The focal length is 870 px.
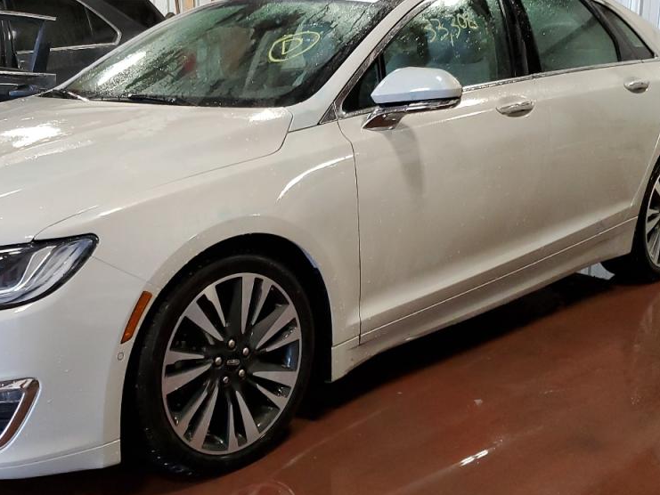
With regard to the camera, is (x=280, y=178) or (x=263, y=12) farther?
(x=263, y=12)

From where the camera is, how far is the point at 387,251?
2651 mm

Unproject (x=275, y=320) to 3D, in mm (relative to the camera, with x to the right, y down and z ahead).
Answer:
(-153, 203, 2427)

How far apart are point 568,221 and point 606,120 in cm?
42

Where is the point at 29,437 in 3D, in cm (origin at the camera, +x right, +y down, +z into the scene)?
(-70, 44, 197)

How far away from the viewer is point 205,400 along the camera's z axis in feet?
7.58

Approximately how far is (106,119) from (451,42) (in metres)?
1.21

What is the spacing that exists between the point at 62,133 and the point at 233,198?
0.60 m

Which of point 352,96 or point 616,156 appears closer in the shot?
point 352,96

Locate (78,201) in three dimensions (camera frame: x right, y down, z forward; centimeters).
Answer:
(-59, -11, 202)

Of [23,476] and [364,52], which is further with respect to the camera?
[364,52]

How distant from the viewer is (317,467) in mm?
2489

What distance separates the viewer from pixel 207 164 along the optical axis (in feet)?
7.42

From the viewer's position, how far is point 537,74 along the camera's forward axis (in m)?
3.28

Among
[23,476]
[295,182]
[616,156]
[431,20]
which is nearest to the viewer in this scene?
[23,476]

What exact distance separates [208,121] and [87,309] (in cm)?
75

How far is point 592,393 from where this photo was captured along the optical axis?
9.93ft

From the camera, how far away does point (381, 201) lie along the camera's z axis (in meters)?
2.61

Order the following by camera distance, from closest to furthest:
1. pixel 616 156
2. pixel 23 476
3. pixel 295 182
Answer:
pixel 23 476 < pixel 295 182 < pixel 616 156

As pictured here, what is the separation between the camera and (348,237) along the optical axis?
8.29ft

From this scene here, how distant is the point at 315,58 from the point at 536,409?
52.4 inches

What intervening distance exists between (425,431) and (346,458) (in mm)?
311

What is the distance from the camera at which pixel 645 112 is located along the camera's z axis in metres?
3.73
